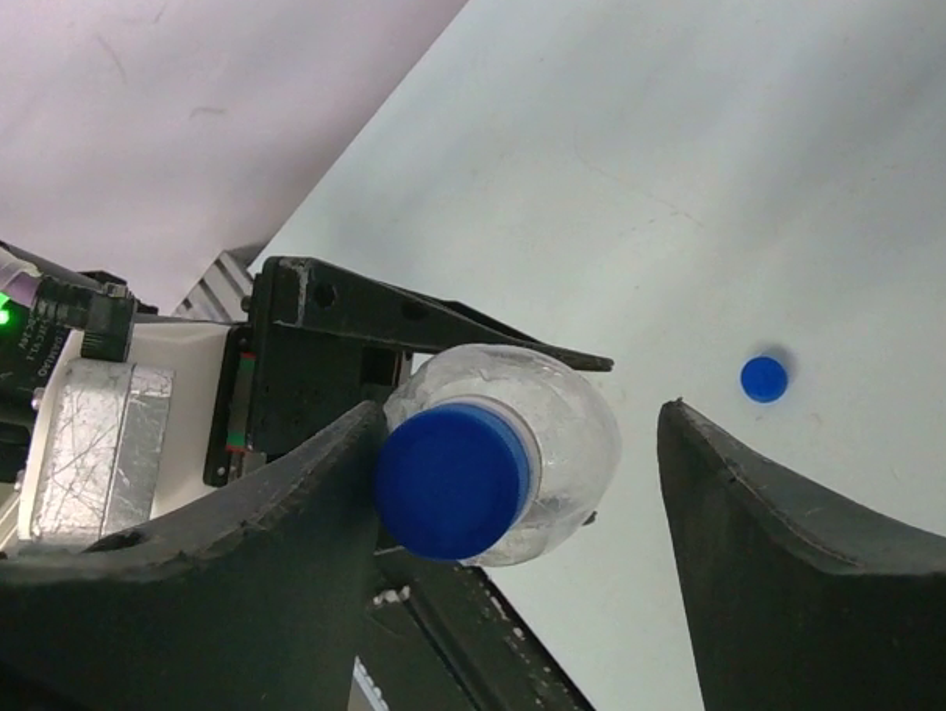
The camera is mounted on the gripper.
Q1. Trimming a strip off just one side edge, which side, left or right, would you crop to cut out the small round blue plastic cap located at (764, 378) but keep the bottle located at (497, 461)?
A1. right

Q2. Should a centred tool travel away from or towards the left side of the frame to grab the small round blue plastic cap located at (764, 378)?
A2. away from

